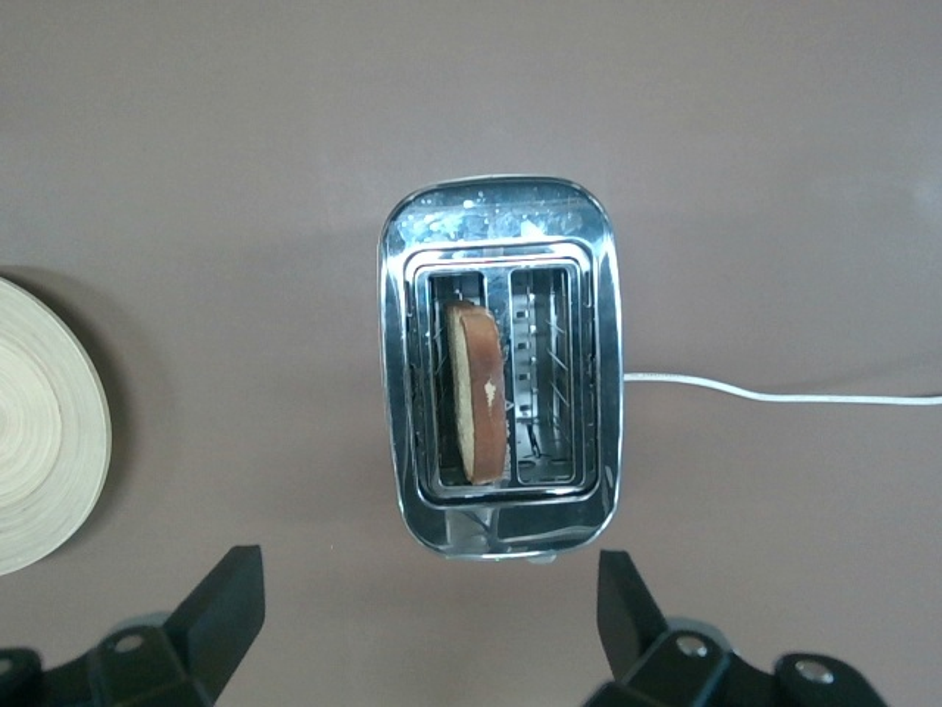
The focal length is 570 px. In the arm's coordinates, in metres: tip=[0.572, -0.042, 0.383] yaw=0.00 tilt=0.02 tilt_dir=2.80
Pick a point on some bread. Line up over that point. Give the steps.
Bread: at (480, 394)
Spot straight below the gripper: (460, 423)
Gap right in the picture ≈ 0.013 m
Gap up in the picture ≈ 0.023 m
Picture right, in the arm's axes = (cos(yaw), sin(yaw)) = (cos(0.00), sin(0.00)) = (1.000, 0.000)
Picture up, in the arm's axes = (-sin(yaw), cos(yaw)) = (0.000, 1.000)
Move = gap right * picture right + gap up * picture up = 0.013 * (1.000, 0.000) + 0.023 * (0.000, 1.000) = (0.013, 0.023) m
Target = tip + move = (0.572, -0.042) + (0.013, 0.023) = (0.585, -0.019) m
Length of the move = sqrt(0.013^2 + 0.023^2) = 0.026 m
Lined up to begin with (within 0.02 m)? 0.026 >= 0.02, so no
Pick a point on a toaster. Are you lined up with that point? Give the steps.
Toaster: at (501, 370)
Spot straight below the gripper: (460, 423)
Gap right in the picture ≈ 0.024 m
Gap up in the picture ≈ 0.035 m
Picture right, in the arm's axes = (cos(yaw), sin(yaw)) = (cos(0.00), sin(0.00)) = (1.000, 0.000)
Picture up, in the arm's axes = (-sin(yaw), cos(yaw)) = (0.000, 1.000)
Move = gap right * picture right + gap up * picture up = 0.024 * (1.000, 0.000) + 0.035 * (0.000, 1.000) = (0.024, 0.035) m
Target = tip + move = (0.572, -0.042) + (0.024, 0.035) = (0.596, -0.007) m
Length of the move = sqrt(0.024^2 + 0.035^2) = 0.042 m
Lined up (within 0.02 m)? 0.042 >= 0.02, so no
